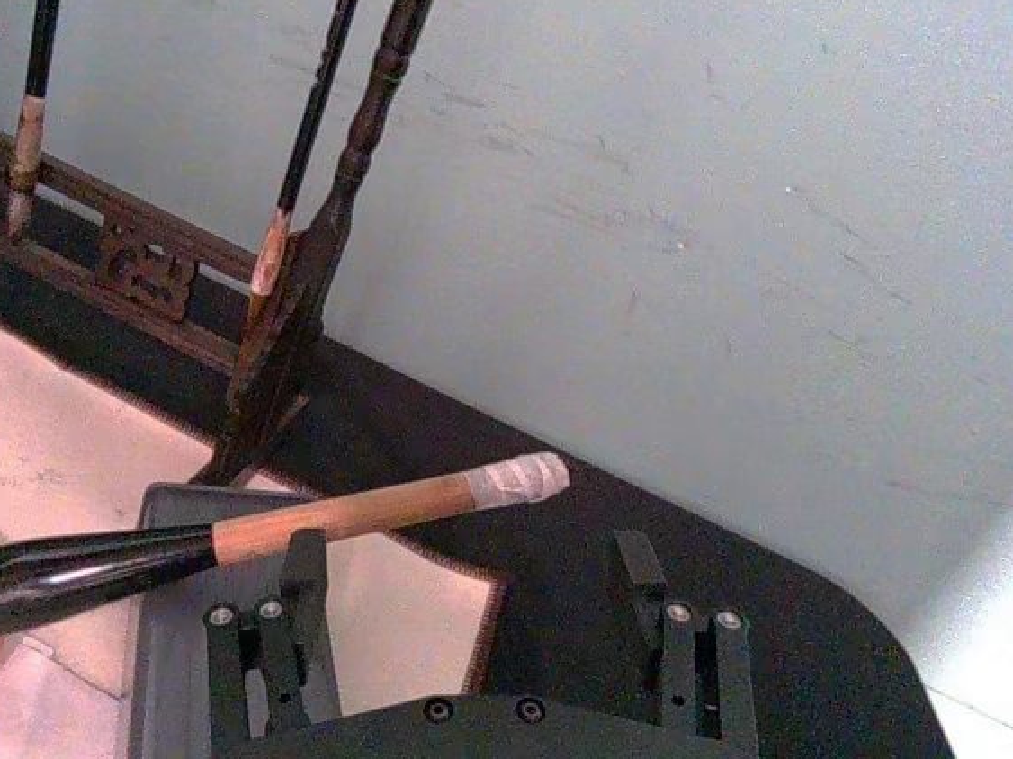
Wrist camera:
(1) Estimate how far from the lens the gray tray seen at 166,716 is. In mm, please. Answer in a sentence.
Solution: In camera coordinates, the gray tray seen at 166,716 has a depth of 190mm.
